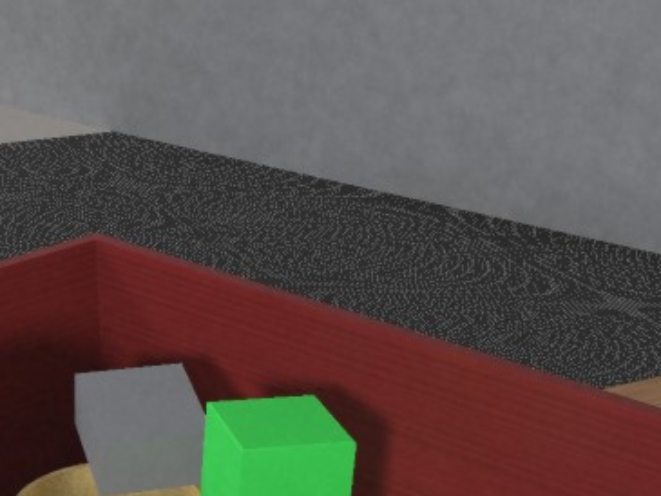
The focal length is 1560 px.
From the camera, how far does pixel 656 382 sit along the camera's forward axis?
104.6 centimetres

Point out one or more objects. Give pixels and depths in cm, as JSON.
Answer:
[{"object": "block", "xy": [276, 475], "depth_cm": 59.5}]

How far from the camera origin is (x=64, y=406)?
2.578 feet

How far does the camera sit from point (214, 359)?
742 millimetres

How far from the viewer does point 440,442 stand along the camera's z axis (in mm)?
660

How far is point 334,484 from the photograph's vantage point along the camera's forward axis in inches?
23.86

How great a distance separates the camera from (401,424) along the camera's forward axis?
673 mm

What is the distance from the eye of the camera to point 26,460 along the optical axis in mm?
774
